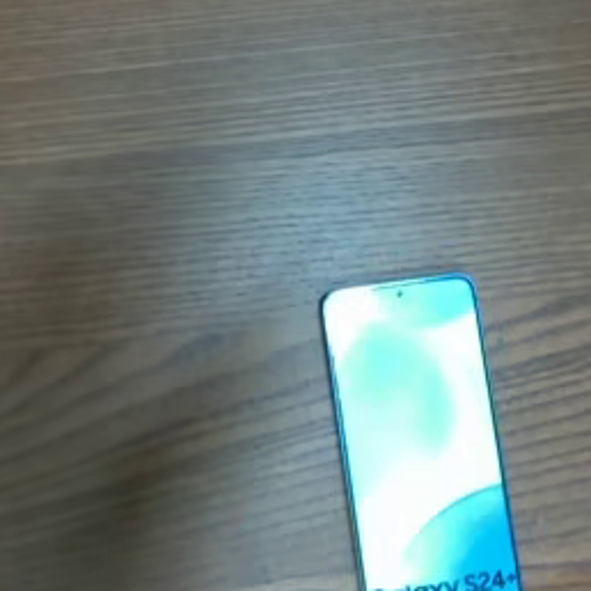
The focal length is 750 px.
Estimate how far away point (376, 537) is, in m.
0.35
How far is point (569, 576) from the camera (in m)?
0.36
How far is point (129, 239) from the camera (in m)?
0.36
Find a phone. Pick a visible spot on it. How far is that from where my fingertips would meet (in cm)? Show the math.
Where the fingertips would meet: pixel (249, 478), depth ~ 9.5 cm
Phone: pixel (404, 326), depth ~ 35.7 cm
Ahead = object depth - fingertip depth = 35.7 - 9.5 = 26.2 cm
Right of the fingertips ~ 7.2 cm
Down from the fingertips ~ 2.0 cm
Distance = sqrt(ahead**2 + right**2 + down**2) = sqrt(26.2**2 + 7.2**2 + 2.0**2) = 27.2 cm
